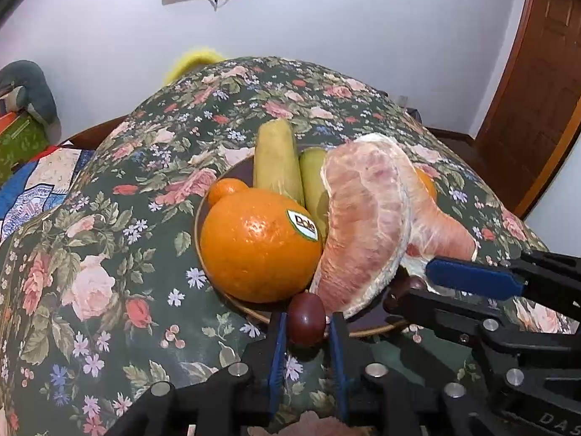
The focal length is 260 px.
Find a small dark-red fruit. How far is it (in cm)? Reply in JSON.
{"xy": [307, 318], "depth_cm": 11.4}
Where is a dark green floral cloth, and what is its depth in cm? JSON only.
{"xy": [99, 278], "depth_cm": 13.2}
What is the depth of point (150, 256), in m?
0.151
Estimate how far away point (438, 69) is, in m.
1.257
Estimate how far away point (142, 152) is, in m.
0.260
